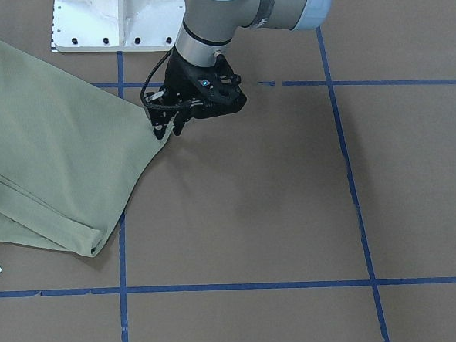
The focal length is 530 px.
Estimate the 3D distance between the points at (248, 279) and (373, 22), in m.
0.63
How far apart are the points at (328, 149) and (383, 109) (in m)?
0.15
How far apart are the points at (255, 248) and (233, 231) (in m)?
0.05
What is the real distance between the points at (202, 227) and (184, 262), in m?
0.07
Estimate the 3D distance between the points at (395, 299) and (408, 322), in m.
0.04
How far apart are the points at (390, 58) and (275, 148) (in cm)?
33.2
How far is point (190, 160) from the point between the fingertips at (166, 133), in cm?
6.3
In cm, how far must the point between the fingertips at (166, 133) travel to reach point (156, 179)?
8.7
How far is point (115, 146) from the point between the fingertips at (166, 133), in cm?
9.4
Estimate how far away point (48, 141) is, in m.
0.93
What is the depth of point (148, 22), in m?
1.05
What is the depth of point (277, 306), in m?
0.84
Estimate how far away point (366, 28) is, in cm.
108.3
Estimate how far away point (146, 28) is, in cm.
104.3
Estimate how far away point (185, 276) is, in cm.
84.7
